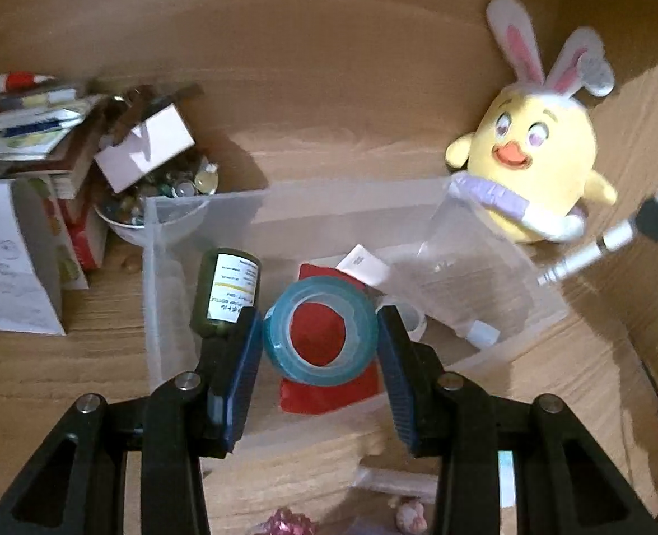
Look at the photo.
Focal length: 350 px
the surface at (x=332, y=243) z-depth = 11.6 in
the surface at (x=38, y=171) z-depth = 5.9 in
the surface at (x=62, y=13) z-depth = 6.0 in
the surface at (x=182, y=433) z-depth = 2.4 in
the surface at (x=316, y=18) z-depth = 9.6 in
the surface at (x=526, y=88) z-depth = 11.5 in
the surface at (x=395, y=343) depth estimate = 3.9 in
